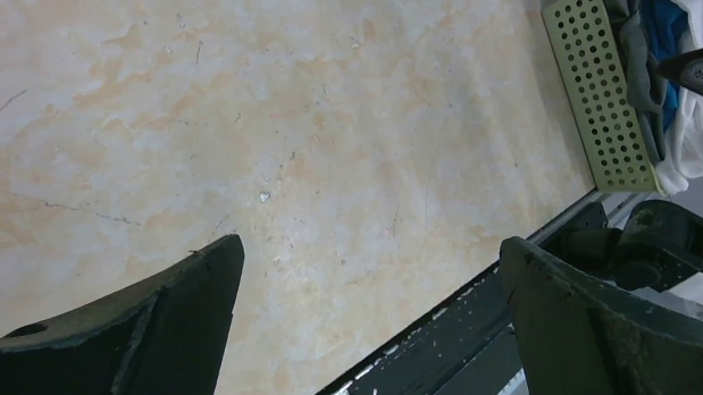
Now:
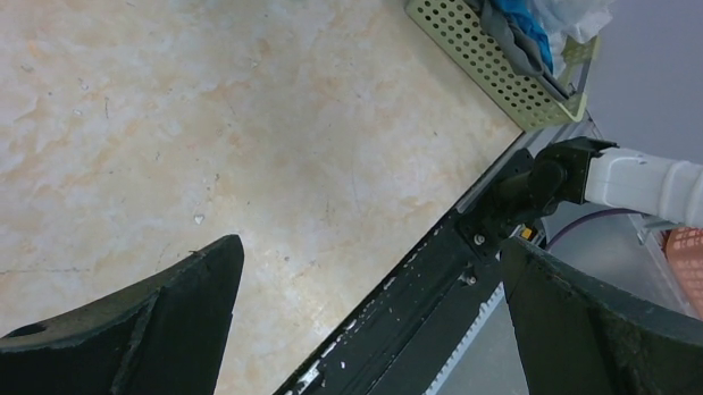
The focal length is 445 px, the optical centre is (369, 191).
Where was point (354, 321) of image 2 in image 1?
[396, 347]
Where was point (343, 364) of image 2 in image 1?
[375, 392]
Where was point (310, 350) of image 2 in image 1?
[345, 368]
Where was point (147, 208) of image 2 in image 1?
[214, 171]
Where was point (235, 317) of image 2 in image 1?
[276, 314]
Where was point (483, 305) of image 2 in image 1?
hidden
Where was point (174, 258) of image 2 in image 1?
[230, 233]
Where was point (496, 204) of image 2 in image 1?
[562, 255]
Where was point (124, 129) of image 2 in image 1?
[210, 80]
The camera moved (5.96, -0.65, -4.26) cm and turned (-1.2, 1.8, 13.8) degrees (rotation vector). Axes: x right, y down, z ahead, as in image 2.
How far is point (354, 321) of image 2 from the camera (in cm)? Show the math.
Same point in image 1: (396, 347)
Lens distortion: small
With the camera's turn undone = (396, 347) rotated by (1.2, -1.8, -13.8) degrees = (417, 327)
Disparity in x = 417 - 354 = 63 px
Pixels from centre = 417 - 369 = 48 px
Depth = (focal length * move right - pixels from centre * move ahead) / disparity = (445 * 5.96 - 48 * (-4.26)) / 63 = (2652.2 - (-204.48)) / 63 = 2856.68 / 63 = 45.3 cm
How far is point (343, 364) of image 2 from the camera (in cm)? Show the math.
Same point in image 1: (375, 392)
Lens distortion: small
With the camera's turn undone = (375, 392) rotated by (1.2, -1.8, -13.8) degrees = (407, 375)
Disparity in x = 407 - 343 = 64 px
Pixels from centre = 407 - 369 = 38 px
Depth = (focal length * move right - pixels from centre * move ahead) / disparity = (445 * 5.96 - 38 * (-4.26)) / 64 = (2652.2 - (-161.88)) / 64 = 2814.08 / 64 = 44.0 cm
